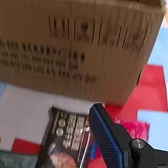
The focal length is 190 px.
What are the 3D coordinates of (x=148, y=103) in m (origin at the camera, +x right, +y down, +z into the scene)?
(0.095, 0.029, 0.256)

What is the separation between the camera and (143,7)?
12.3cm

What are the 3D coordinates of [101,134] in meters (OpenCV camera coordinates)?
(0.011, 0.029, 0.103)

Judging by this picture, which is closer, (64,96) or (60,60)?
(60,60)

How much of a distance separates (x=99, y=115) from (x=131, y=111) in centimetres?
15.1

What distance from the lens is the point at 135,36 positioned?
0.144 meters

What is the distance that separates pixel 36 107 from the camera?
0.795 feet

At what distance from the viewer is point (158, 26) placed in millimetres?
134

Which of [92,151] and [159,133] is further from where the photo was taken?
[159,133]

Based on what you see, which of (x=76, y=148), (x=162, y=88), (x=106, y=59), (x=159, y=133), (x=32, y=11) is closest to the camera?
(x=32, y=11)

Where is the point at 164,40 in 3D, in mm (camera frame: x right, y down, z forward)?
(160, -77, 329)

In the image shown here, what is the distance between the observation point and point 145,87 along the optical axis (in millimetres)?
270

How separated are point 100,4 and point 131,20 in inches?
1.06

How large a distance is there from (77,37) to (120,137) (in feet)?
0.313

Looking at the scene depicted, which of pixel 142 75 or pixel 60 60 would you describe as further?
pixel 142 75

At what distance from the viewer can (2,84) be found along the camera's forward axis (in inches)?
10.09

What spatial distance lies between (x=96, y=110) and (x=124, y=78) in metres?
0.088

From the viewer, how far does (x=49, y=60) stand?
18.9 centimetres

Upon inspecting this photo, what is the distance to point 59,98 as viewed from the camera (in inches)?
9.91

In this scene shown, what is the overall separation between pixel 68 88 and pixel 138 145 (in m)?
0.155

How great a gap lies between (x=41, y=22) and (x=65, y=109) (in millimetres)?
128

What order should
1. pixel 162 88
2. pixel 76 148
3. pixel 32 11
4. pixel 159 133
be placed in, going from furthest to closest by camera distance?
pixel 162 88, pixel 159 133, pixel 76 148, pixel 32 11

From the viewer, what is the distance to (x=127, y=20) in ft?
0.434
